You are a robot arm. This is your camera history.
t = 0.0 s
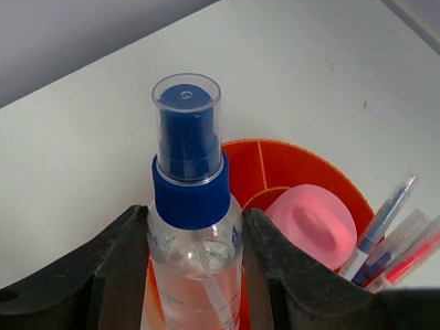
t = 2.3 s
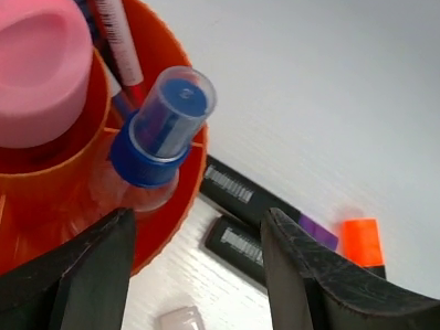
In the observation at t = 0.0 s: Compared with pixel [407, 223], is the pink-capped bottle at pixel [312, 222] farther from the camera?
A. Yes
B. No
B
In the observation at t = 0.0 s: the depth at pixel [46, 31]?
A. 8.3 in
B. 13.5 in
B
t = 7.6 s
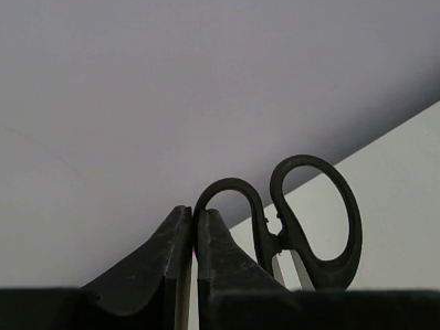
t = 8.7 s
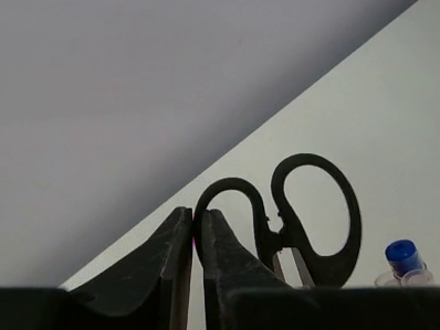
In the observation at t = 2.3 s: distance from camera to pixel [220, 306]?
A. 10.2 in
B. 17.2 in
A
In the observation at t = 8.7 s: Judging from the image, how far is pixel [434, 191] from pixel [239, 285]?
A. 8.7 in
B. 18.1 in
A
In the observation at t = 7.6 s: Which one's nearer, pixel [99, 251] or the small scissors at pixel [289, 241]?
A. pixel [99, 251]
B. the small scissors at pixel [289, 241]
B
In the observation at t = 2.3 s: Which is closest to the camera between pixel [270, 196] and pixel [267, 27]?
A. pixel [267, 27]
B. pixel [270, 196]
B
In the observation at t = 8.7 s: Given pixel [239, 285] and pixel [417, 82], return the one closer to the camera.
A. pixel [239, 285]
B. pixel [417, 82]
A
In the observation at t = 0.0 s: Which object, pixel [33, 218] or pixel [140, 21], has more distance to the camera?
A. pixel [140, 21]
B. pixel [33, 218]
A
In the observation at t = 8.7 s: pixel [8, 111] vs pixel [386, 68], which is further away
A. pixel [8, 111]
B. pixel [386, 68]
B
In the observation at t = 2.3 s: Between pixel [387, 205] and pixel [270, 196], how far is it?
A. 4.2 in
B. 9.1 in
A
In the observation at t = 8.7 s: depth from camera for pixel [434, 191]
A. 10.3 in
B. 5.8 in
A
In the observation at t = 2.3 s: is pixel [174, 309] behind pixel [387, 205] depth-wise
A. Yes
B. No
B
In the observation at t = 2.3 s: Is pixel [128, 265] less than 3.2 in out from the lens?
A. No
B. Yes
A
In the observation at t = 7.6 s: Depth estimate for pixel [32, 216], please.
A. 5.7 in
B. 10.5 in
B
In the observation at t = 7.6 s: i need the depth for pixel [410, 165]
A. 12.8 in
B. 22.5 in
A
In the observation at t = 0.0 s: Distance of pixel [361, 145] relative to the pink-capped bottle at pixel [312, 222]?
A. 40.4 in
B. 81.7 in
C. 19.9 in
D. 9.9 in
D
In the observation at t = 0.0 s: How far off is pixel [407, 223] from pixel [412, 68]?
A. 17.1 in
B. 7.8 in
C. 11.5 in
C
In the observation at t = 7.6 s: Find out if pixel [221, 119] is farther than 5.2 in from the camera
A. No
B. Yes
B
